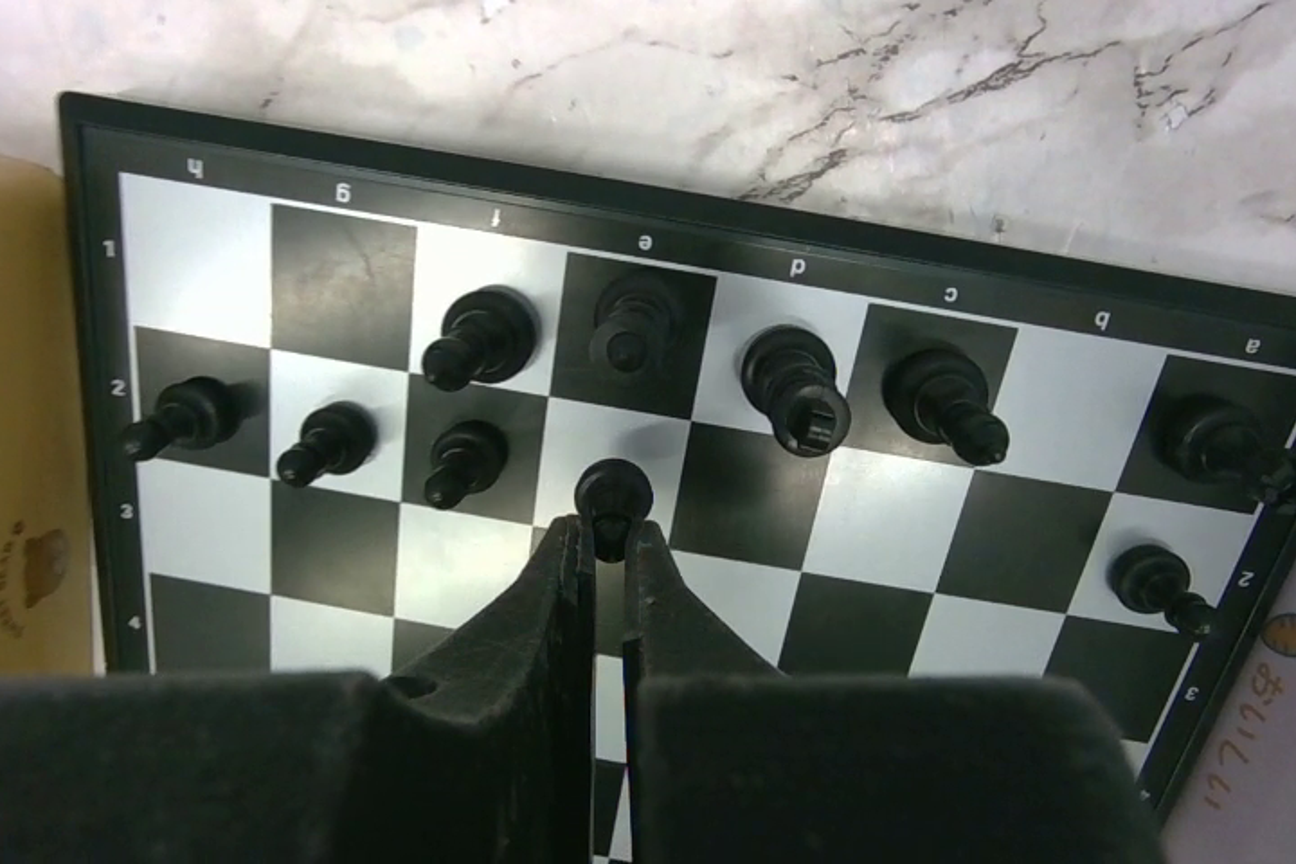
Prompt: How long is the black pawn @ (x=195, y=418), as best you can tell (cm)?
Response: 2.4

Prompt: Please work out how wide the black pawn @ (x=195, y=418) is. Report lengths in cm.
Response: 1.4

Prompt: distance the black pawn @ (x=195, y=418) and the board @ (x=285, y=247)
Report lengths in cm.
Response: 4.4

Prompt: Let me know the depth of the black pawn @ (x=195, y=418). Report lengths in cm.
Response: 17.2

